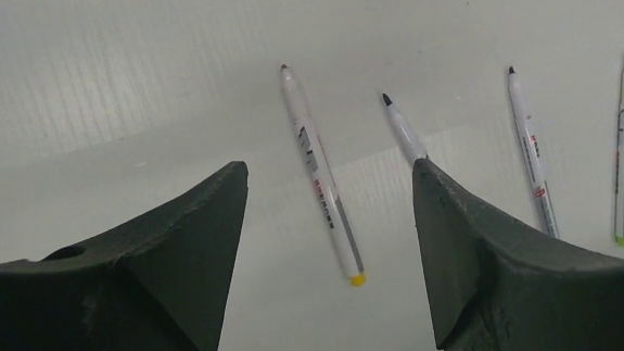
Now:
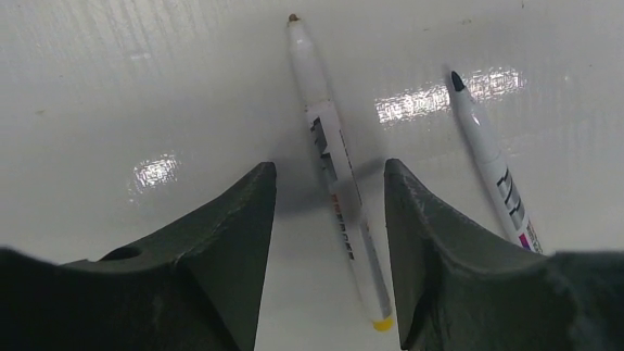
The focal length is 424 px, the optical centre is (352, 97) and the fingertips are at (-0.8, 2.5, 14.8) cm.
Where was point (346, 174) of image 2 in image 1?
[323, 165]
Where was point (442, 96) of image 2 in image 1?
[378, 109]
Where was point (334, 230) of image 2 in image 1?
[317, 206]
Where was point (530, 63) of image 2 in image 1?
[431, 86]
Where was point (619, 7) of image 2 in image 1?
[477, 48]
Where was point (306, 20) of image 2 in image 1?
[291, 67]
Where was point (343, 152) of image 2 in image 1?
[320, 150]
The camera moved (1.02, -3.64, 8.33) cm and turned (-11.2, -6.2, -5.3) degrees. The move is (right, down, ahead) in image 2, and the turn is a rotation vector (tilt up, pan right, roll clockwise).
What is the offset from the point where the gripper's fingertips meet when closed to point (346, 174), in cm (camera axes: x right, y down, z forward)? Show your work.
Match in image 1: (323, 165)
Lens distortion: small
Without the rotation = (323, 165) rotated by (11.2, 6.2, 5.3) degrees = (367, 81)
Shift in y = 81 − 174 = -93 px
Pixels from centre = 81 − 97 = -16 px
Depth = (focal length × move down − pixels from centre × move ahead) ÷ shift = (424 × (-3.64) − (-16) × 8.33) ÷ (-93) = (-1543.36 − (-133.28)) ÷ (-93) = -1410.08 ÷ (-93) = 15.2 cm
Right of the camera = (x − centre x) × depth ÷ focal length = (346 − 352) × 15.2 ÷ 424 = -0.2 cm
Down from the camera = (y − centre y) × depth ÷ focal length = (174 − 97) × 15.2 ÷ 424 = 2.8 cm
Offset = (right, down, depth) − fingertips = (-0.2, 2.8, 15.2) − (-0.8, 2.5, 14.8) = (0.6, 0.3, 0.4) cm
Between the fingers? yes
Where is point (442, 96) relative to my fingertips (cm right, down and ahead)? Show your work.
Match in image 1: (378, 109)
Lens distortion: small
Without the rotation = (378, 109) rotated by (11.2, 6.2, 5.3) degrees = (428, 30)
Shift in y = 30 − 96 = -66 px
Pixels from centre = 30 − 97 = -67 px
Depth = (focal length × move down − pixels from centre × move ahead) ÷ shift = (424 × (-3.64) − (-67) × 8.33) ÷ (-66) = (-1543.36 − (-558.11)) ÷ (-66) = -985.25 ÷ (-66) = 14.9 cm
Right of the camera = (x − centre x) × depth ÷ focal length = (442 − 352) × 14.9 ÷ 424 = 3.2 cm
Down from the camera = (y − centre y) × depth ÷ focal length = (96 − 97) × 14.9 ÷ 424 = 0.0 cm
Offset = (right, down, depth) − fingertips = (3.2, 0.0, 14.9) − (-0.8, 2.5, 14.8) = (4.0, -2.5, 0.1) cm
Between the fingers? no
